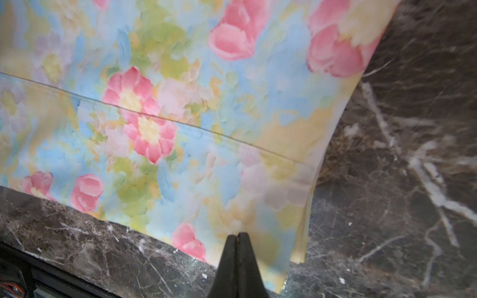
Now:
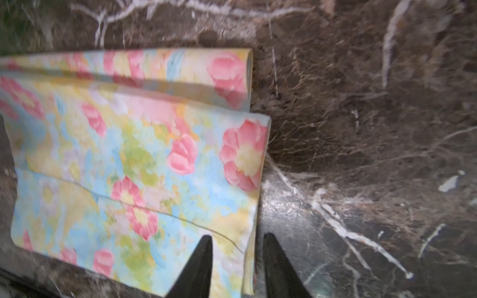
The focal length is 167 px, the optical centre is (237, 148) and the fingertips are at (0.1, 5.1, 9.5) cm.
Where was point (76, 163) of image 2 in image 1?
[56, 55]
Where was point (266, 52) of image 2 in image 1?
out of view
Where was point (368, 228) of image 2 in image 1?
[475, 198]
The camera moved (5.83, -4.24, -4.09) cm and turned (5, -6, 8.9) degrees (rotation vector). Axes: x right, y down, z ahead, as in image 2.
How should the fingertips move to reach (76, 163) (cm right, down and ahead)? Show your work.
Match in image 1: (56, 55)
Lens distortion: small, but non-square pixels can throw off triangulation
Depth by eye ≈ 19.6 cm
Right of the camera ≈ -19.0 cm
Down from the camera ≈ 1.6 cm
Offset = (right, down, depth) - fingertips = (-19.0, 1.6, 19.6) - (0.1, 5.1, 9.5) = (-19.1, -3.5, 10.1) cm
Is that point where the fingertips would close? no
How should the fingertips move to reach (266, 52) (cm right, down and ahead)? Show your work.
Match in image 1: out of view, so can't triangulate
Depth by eye ≈ 12.0 cm
Right of the camera ≈ 2.1 cm
Down from the camera ≈ -6.4 cm
Offset = (right, down, depth) - fingertips = (2.1, -6.4, 12.0) - (0.1, 5.1, 9.5) = (2.0, -11.5, 2.5) cm
Is that point where the fingertips would close? no
